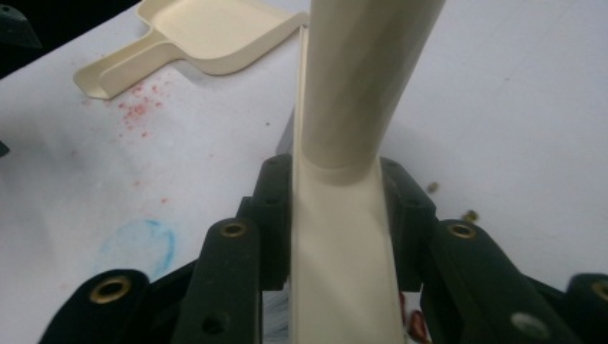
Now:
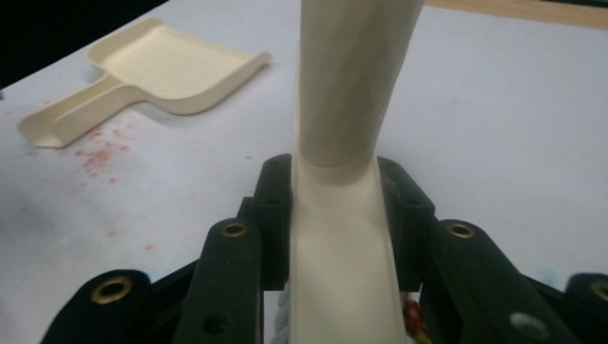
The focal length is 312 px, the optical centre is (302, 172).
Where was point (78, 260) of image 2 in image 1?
[107, 203]
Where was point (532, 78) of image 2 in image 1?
out of view
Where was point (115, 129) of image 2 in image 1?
[154, 85]
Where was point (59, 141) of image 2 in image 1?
[106, 93]
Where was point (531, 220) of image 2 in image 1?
[561, 228]
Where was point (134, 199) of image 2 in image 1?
[159, 154]
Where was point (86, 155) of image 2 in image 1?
[127, 108]
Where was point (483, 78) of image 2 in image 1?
[551, 52]
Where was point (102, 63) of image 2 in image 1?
[150, 19]
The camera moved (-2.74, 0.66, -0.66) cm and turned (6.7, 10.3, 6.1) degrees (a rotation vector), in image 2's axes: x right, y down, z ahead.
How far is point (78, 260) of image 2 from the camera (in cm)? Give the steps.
Match in image 1: (107, 203)
Lens distortion: small
Without the rotation = (107, 203) rotated by (-6.7, -10.3, -6.1) degrees = (19, 276)
Parallax in x = 19 - 78 = -59 px
Pixels from centre = 19 - 302 = -283 px
Depth = (focal length * move right - pixels from centre * move ahead) / parallax = (312 * (-2.74) - (-283) * (-0.66)) / (-59) = (-854.88 - 186.78) / (-59) = -1041.66 / (-59) = 17.7 cm
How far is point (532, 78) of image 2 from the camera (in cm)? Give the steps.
Match in image 1: out of view, so can't triangulate
Estimated depth ~ 24.5 cm
